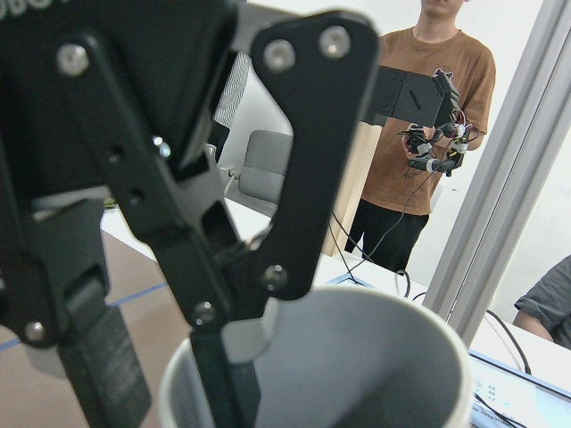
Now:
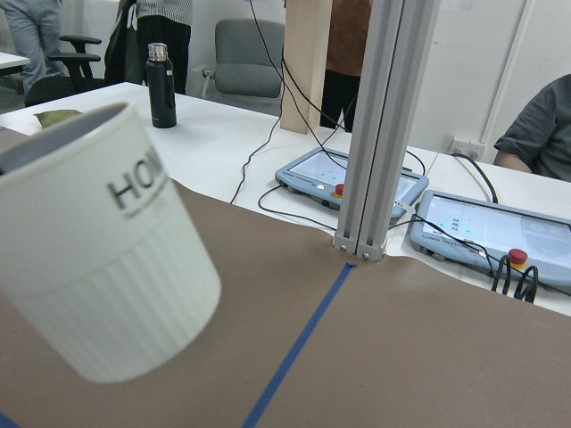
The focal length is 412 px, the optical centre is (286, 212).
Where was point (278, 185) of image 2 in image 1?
hidden
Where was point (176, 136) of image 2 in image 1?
hidden
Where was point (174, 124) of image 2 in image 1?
hidden
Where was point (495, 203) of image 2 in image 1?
[530, 375]
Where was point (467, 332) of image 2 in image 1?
out of view
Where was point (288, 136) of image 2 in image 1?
hidden
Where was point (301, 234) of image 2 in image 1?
hidden
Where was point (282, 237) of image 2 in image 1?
hidden
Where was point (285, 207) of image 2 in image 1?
hidden
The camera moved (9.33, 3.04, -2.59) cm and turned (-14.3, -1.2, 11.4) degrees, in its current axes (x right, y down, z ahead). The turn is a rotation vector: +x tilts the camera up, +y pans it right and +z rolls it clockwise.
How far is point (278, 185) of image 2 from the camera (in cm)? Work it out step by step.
In image 1: hidden, so can't triangulate
Depth by eye ≈ 95.2 cm
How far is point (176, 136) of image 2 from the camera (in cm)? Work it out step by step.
In image 1: hidden, so can't triangulate
Depth by eye ≈ 116.3 cm
